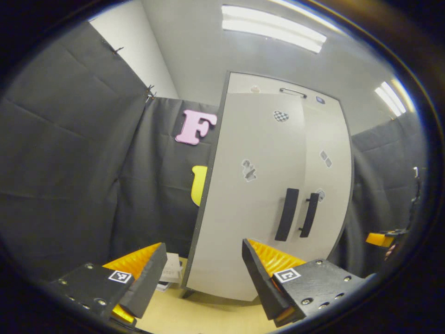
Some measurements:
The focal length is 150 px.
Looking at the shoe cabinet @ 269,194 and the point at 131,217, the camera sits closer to the shoe cabinet @ 269,194.
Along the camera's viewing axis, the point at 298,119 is 404 millimeters out.
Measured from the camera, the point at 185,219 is 1036 millimeters away.
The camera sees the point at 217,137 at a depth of 483 millimeters.
